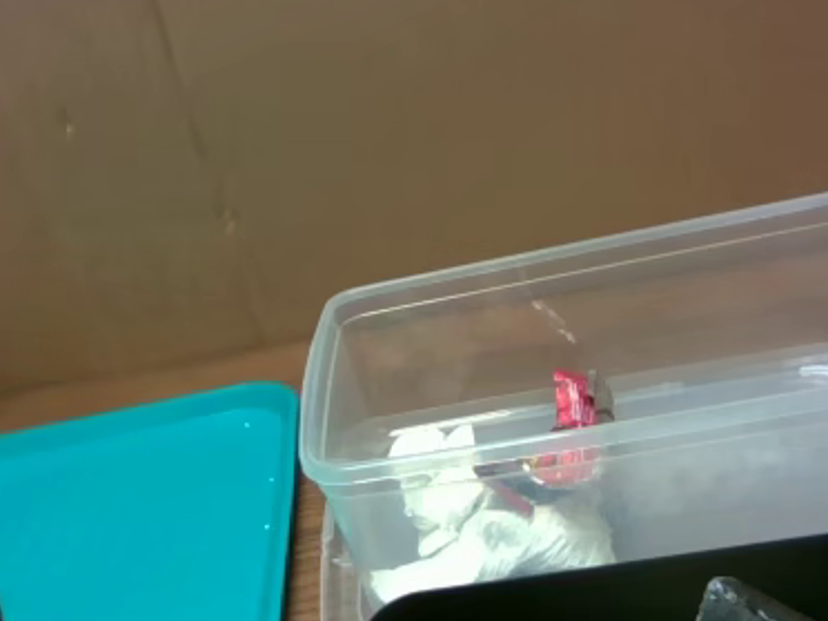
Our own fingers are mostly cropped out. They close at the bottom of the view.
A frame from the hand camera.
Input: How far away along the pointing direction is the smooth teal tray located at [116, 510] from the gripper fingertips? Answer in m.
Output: Around 0.310 m to go.
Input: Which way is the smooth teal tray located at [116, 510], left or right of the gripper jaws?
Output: Pretty sure it's left.
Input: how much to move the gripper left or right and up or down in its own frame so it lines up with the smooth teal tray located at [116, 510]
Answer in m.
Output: Move the gripper 0.151 m left and 0.218 m down.
